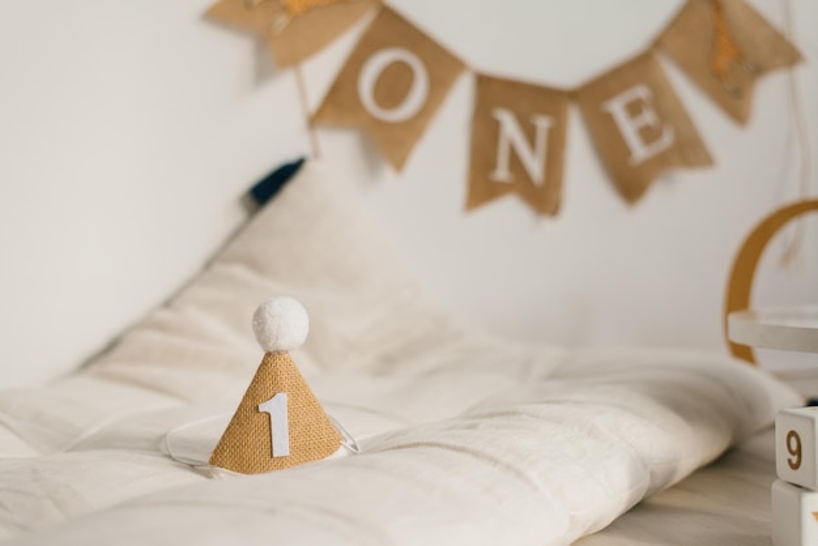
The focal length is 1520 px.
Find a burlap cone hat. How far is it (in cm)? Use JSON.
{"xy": [277, 402], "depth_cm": 116.6}
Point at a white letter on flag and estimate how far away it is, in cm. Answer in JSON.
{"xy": [638, 123], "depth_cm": 202.6}
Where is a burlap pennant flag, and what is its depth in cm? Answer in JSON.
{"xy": [391, 85], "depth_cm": 189.1}
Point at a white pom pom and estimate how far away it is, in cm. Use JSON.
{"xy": [280, 324], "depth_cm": 116.4}
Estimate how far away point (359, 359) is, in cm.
173.3
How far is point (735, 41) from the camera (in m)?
2.06
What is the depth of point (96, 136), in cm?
166.2
